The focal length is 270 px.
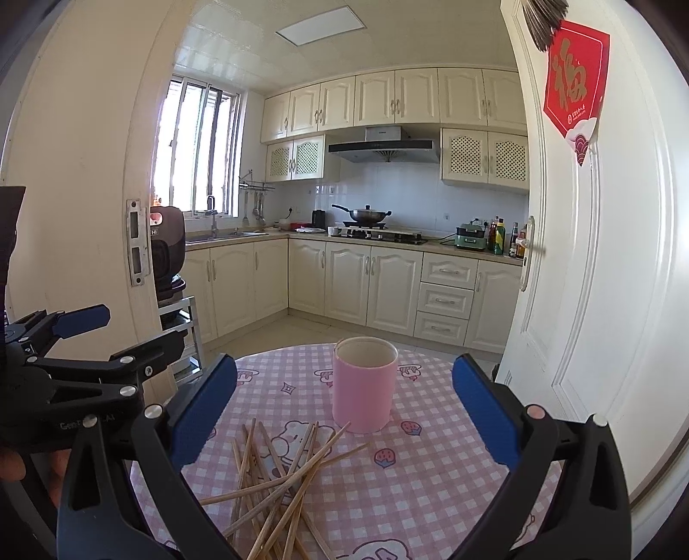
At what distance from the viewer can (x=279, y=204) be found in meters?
2.884

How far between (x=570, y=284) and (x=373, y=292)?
1.648 meters

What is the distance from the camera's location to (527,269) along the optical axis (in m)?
0.702

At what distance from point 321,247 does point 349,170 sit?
0.898 m

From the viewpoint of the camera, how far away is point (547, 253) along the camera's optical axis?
0.579 metres

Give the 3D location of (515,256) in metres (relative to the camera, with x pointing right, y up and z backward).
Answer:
(1.207, 0.167, -1.590)

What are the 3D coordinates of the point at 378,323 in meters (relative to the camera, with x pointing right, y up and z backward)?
(0.274, -0.338, -2.091)

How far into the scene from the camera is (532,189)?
26.76 inches

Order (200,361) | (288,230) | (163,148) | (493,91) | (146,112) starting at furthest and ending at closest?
1. (288,230)
2. (163,148)
3. (493,91)
4. (200,361)
5. (146,112)

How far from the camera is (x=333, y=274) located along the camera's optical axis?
7.166ft

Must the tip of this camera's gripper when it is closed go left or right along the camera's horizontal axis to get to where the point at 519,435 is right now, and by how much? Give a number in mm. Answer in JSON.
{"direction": "right", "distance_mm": 51}

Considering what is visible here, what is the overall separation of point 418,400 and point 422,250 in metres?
1.558

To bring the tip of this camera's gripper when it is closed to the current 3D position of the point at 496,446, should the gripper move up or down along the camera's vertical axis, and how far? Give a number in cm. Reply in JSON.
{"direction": "down", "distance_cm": 1.8}

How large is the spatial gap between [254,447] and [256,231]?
2477 millimetres

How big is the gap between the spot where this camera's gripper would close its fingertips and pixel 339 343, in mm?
209

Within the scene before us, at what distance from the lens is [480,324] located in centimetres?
169.8

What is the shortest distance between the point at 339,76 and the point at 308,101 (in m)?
0.399

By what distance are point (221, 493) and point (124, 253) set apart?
36.4 centimetres

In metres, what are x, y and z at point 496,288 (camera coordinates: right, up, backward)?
(1.039, -0.052, -1.599)

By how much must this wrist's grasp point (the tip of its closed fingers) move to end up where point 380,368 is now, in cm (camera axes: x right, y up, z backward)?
(3.9, -5.9, -15.0)

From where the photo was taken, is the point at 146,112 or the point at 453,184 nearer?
the point at 146,112

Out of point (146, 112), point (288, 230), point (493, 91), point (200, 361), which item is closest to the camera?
point (146, 112)

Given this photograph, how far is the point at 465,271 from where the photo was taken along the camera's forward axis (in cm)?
168.9

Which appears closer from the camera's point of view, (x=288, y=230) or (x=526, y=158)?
(x=526, y=158)

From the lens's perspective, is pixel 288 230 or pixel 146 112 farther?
pixel 288 230

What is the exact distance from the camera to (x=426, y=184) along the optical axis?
2.166 m

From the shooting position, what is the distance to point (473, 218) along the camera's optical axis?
6.687 feet
